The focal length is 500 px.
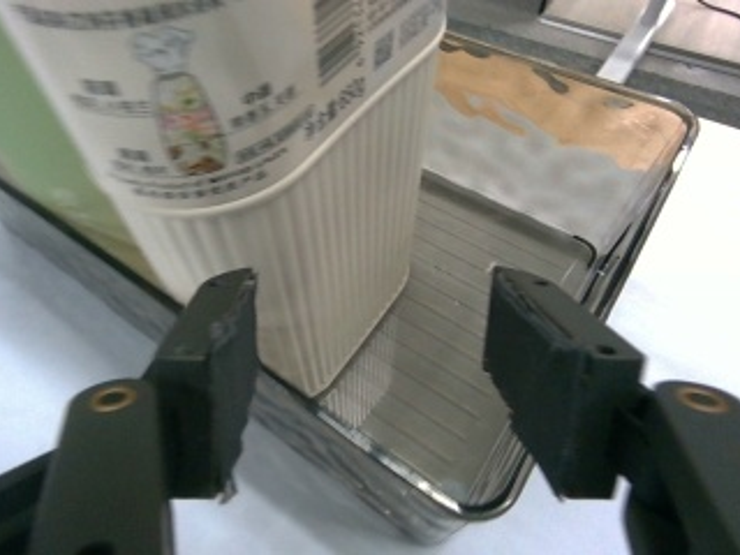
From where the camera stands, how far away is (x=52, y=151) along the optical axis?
12.8 centimetres

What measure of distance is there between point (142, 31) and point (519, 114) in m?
0.174

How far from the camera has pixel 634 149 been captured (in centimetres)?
19.5

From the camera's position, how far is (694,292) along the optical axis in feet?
0.732

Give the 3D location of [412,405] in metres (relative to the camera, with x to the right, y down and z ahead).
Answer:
(0.016, 0.049, 0.194)

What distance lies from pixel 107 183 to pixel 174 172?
0.017m

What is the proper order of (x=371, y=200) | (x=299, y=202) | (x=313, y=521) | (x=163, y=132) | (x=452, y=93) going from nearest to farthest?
(x=163, y=132) → (x=299, y=202) → (x=371, y=200) → (x=313, y=521) → (x=452, y=93)

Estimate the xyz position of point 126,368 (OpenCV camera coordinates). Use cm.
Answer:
(-10.1, 3.8, 20.0)

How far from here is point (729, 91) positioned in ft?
4.239

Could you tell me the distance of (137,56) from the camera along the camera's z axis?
0.220 ft

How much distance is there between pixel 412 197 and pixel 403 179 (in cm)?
2.1

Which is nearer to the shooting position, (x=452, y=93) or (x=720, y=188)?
(x=452, y=93)

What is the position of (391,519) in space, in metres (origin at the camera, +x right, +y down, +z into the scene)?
(0.007, 0.078, 0.162)

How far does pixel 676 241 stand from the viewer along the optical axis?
9.37 inches

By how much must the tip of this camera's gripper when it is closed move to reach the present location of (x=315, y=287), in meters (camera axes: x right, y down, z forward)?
(-0.014, -0.004, 0.022)

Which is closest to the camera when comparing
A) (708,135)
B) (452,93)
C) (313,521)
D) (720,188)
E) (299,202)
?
(299,202)

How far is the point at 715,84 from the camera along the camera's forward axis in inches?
51.45

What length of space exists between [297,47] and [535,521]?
0.165 m

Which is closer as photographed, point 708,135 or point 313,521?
point 313,521

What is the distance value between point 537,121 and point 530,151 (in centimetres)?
1.5

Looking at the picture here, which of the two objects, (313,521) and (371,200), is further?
(313,521)

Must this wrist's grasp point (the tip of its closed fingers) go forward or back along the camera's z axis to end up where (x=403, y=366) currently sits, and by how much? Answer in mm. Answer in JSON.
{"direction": "forward", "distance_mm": 90}

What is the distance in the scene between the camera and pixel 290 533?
169 millimetres

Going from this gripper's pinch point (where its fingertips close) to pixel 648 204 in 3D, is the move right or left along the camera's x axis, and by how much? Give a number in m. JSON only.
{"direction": "right", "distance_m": 0.082}

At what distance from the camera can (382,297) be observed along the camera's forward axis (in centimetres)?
20.1

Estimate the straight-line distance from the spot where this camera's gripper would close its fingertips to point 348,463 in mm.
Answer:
51

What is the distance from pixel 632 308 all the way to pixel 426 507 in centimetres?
15.0
